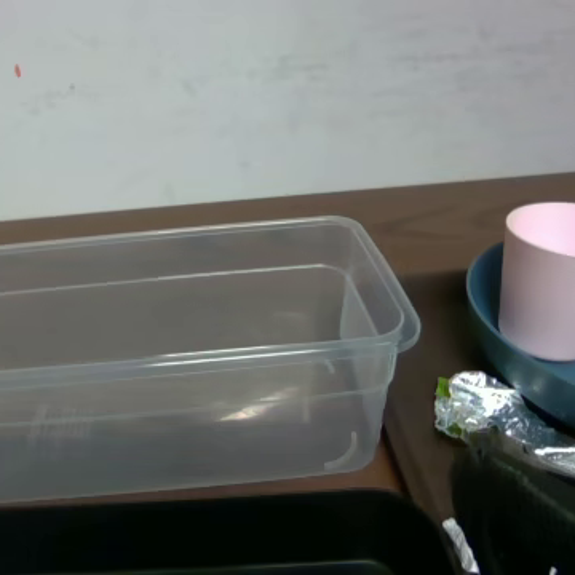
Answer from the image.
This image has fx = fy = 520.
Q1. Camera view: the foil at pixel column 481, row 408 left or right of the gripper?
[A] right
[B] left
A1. [A] right

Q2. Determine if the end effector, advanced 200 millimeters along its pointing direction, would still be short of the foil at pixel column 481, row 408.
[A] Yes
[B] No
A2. [B] No

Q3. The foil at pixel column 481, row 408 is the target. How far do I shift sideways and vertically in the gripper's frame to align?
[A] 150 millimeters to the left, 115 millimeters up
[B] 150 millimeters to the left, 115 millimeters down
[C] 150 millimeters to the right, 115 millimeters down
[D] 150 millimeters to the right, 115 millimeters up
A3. [C] 150 millimeters to the right, 115 millimeters down

